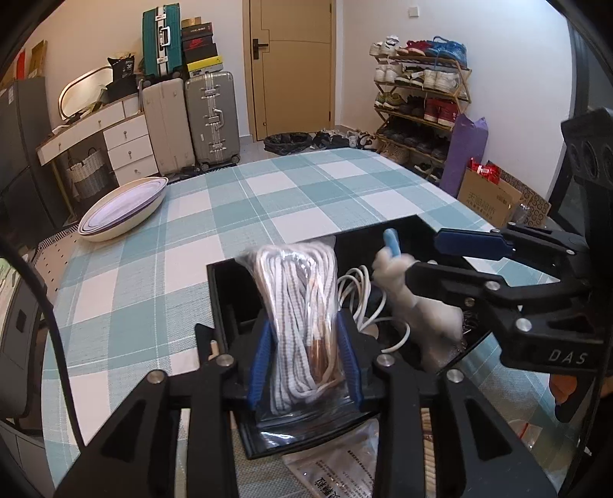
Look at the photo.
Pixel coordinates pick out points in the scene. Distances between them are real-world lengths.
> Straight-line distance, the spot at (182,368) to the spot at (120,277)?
0.16m
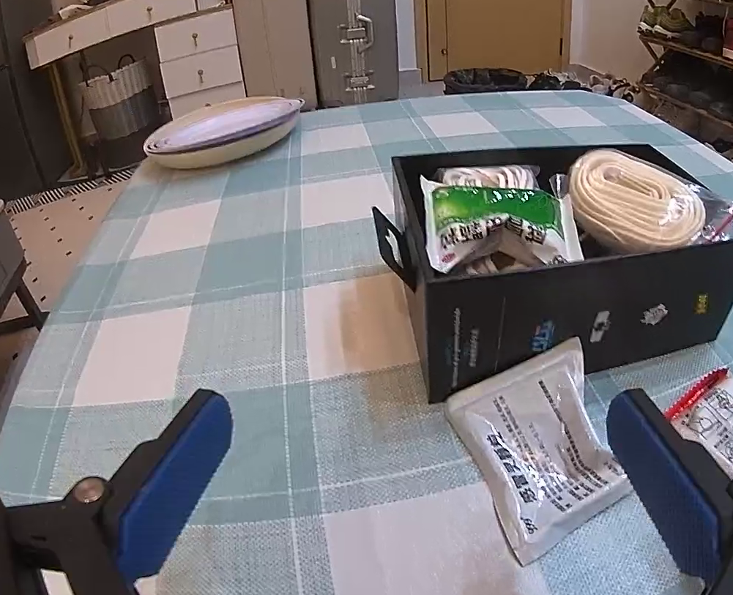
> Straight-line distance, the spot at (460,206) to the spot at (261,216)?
0.21m
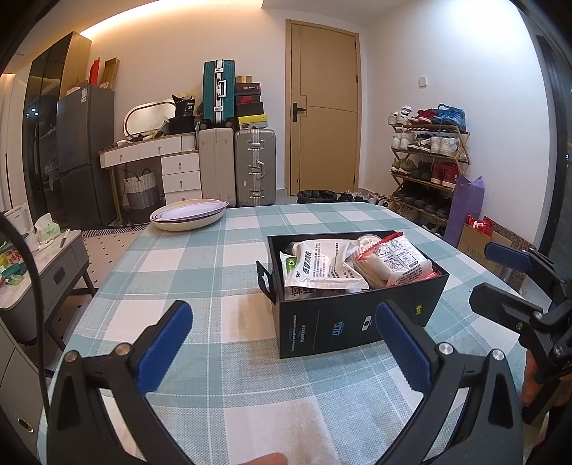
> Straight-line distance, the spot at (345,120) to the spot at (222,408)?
2.71m
